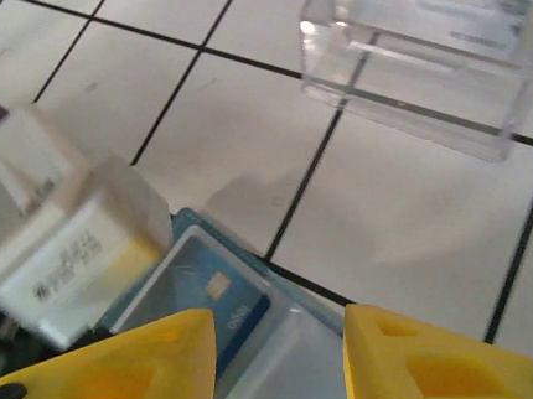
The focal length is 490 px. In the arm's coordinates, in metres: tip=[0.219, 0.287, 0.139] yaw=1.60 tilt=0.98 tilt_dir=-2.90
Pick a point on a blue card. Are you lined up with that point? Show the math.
Blue card: at (227, 301)
Spot straight below the gripper: (369, 374)
Gap right in the image ≈ -0.059 m
Gap up in the image ≈ 0.032 m
Image right, in the arm's axes = (cos(yaw), sin(yaw)) = (cos(1.60), sin(1.60)) = (-0.029, 1.000)
Image up, in the arm's axes = (-sin(yaw), cos(yaw)) = (-1.000, -0.029)
Move = gap right × image right + gap up × image up = -0.059 × (-0.029, 1.000) + 0.032 × (-1.000, -0.029) = (-0.030, -0.060) m
Goal = tip + move = (0.219, 0.287) + (-0.030, -0.060) = (0.189, 0.227) m
Distance to move = √((-0.030)² + (-0.060)²) = 0.067 m
Lined up (within 0.02 m)? 0.067 ≥ 0.02, so no
